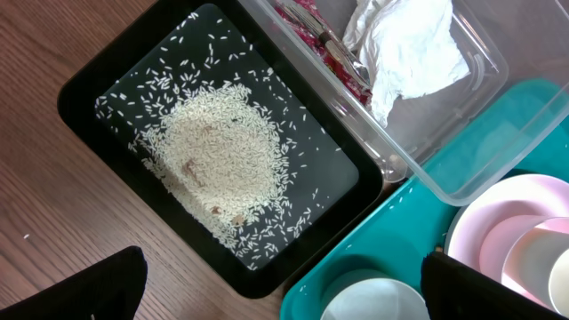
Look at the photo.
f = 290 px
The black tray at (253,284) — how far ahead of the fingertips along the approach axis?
About 15.4 cm

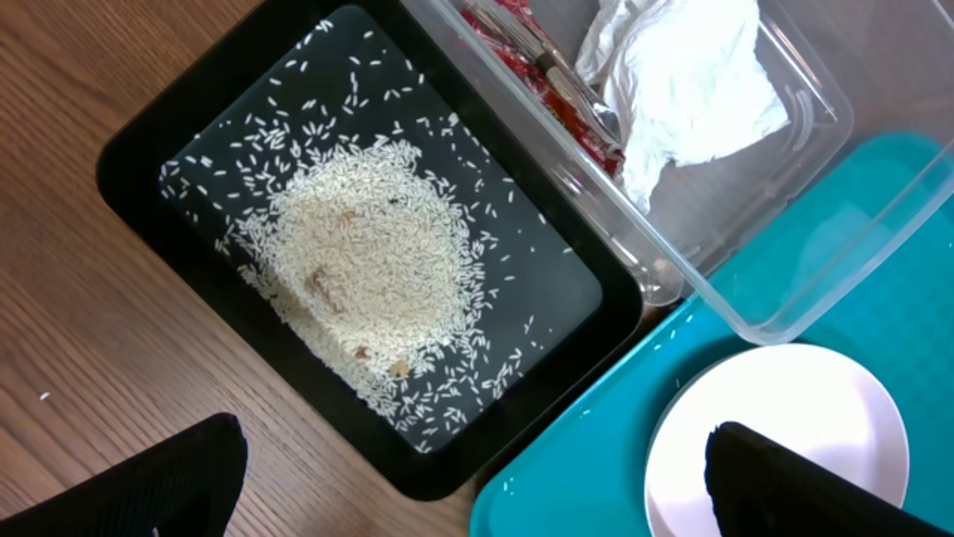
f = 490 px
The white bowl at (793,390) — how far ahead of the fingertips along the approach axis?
About 19.4 cm

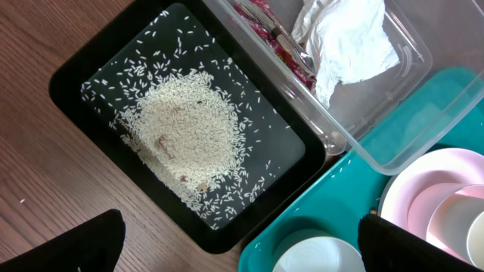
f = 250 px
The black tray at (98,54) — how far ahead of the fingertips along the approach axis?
About 21.8 cm

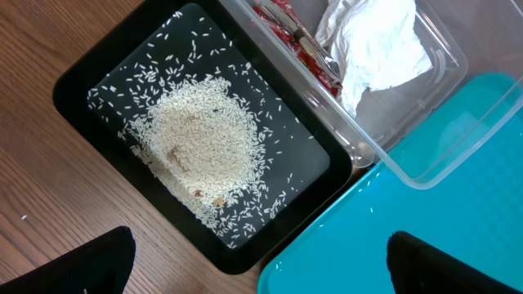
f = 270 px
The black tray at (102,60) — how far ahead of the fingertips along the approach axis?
About 21.2 cm

